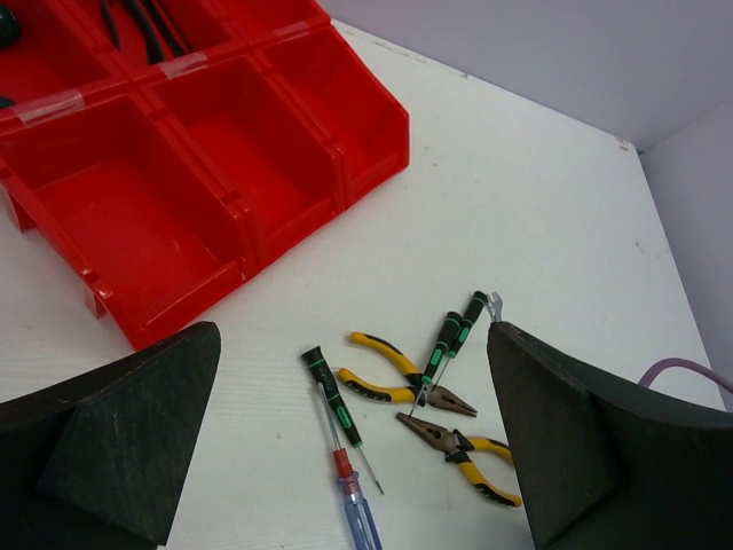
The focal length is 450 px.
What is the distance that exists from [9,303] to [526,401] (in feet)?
1.223

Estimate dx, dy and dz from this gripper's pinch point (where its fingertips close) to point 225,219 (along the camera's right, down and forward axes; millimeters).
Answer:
(-110, -66, 209)

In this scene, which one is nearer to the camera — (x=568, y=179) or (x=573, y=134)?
(x=568, y=179)

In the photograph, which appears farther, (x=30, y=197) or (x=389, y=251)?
(x=389, y=251)

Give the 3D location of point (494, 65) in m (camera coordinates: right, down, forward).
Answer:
(0.201, -0.346, 0.715)

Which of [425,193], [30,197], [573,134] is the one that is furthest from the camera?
[573,134]

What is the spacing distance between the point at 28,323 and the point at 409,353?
33.2cm

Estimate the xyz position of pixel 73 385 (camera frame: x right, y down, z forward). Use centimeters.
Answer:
(-6.1, 2.1, 9.1)

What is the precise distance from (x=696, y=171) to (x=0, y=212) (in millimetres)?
1058

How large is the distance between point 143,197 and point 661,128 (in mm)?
952

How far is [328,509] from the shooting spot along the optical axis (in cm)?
38.0

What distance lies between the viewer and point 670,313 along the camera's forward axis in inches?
29.31

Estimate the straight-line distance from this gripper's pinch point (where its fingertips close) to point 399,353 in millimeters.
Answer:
311

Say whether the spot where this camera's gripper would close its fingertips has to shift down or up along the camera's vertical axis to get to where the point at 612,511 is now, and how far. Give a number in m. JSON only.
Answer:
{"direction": "down", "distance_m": 0.023}

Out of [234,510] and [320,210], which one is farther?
[320,210]

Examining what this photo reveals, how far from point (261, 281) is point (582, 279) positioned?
0.482m

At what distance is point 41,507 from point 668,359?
32.11 inches

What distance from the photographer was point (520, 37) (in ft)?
2.196

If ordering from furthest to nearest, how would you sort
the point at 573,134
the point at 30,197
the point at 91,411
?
the point at 573,134, the point at 30,197, the point at 91,411

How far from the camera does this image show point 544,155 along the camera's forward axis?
73.7 centimetres

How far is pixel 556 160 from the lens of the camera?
0.747 metres

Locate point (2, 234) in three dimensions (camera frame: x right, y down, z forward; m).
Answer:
(-0.282, -0.036, 0.340)

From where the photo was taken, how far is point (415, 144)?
23.51 inches

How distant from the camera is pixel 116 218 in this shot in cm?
38.0

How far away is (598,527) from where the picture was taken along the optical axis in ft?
0.265

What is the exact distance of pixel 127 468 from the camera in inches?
3.69

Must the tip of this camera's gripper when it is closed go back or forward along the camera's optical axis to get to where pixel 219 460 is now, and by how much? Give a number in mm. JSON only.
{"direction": "forward", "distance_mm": 206}
